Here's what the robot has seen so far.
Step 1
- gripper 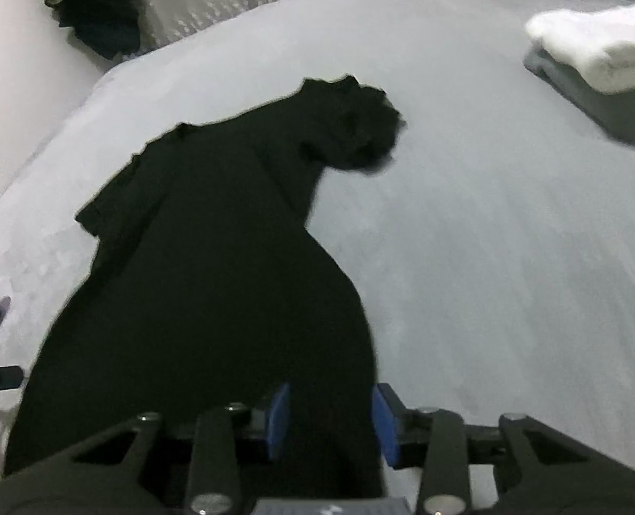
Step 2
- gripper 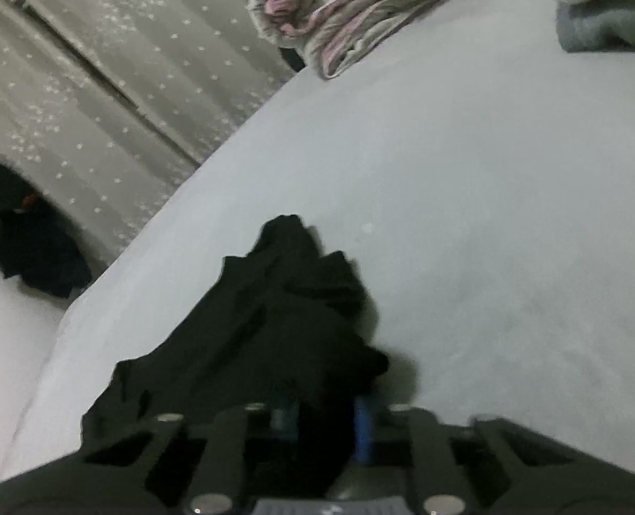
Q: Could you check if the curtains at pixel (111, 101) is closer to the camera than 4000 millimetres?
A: Yes.
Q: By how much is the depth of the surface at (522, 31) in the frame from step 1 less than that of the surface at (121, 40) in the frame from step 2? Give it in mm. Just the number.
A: 1364
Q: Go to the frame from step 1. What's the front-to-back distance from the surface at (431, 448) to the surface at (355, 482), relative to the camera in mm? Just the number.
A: 101
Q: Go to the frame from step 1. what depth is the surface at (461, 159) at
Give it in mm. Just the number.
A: 318
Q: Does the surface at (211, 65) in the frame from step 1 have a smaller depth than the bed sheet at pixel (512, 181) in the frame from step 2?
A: No.
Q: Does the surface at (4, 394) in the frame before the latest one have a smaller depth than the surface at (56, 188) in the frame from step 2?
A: Yes.
